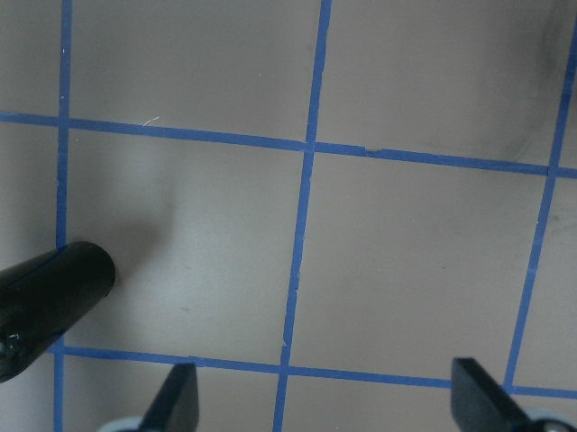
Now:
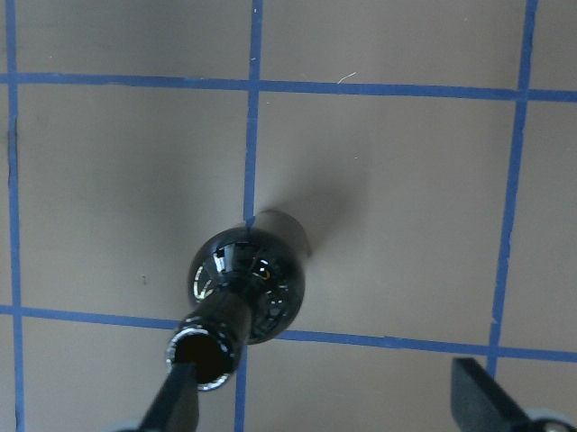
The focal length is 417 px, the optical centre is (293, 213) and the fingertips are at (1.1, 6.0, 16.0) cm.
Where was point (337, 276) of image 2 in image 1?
[145, 302]
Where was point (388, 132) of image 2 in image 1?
[190, 173]
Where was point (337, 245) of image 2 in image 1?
[145, 273]
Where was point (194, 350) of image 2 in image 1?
out of view
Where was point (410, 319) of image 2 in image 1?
[211, 341]
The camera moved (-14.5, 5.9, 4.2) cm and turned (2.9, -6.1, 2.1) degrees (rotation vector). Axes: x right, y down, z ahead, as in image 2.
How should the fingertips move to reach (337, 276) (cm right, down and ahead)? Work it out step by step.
Match in image 1: (145, 302)
Lens distortion: small
Without the rotation = (145, 302) rotated by (-2.9, 6.1, -2.1) degrees = (195, 326)
Shift in x = 195 − 337 = -142 px
Pixels from centre = 195 − 293 = -98 px
Depth = (focal length × move right − pixels from centre × move ahead) ÷ shift = (417 × (-14.5) − (-98) × 4.2) ÷ (-142) = (-6046.5 − (-411.6)) ÷ (-142) = -5634.9 ÷ (-142) = 39.7 cm
Right of the camera = (x − centre x) × depth ÷ focal length = (337 − 293) × 39.7 ÷ 417 = 4.2 cm
Down from the camera = (y − centre y) × depth ÷ focal length = (276 − 213) × 39.7 ÷ 417 = 6.0 cm
Offset = (right, down, depth) − fingertips = (4.2, 6.0, 39.7) − (1.1, 6.0, 16.0) = (3.1, 0.0, 23.7) cm
Between the fingers? no
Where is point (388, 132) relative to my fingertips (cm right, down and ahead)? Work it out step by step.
Match in image 1: (190, 173)
Lens distortion: small
Without the rotation = (190, 173) rotated by (-2.9, 6.1, -2.1) degrees = (235, 198)
Shift in x = 235 − 388 = -153 px
Pixels from centre = 235 − 293 = -58 px
Depth = (focal length × move right − pixels from centre × move ahead) ÷ shift = (417 × (-14.5) − (-58) × 4.2) ÷ (-153) = (-6046.5 − (-243.6)) ÷ (-153) = -5802.9 ÷ (-153) = 37.9 cm
Right of the camera = (x − centre x) × depth ÷ focal length = (388 − 293) × 37.9 ÷ 417 = 8.6 cm
Down from the camera = (y − centre y) × depth ÷ focal length = (132 − 213) × 37.9 ÷ 417 = -7.4 cm
Offset = (right, down, depth) − fingertips = (8.6, -7.4, 37.9) − (1.1, 6.0, 16.0) = (7.5, -13.4, 21.9) cm
Between the fingers? no
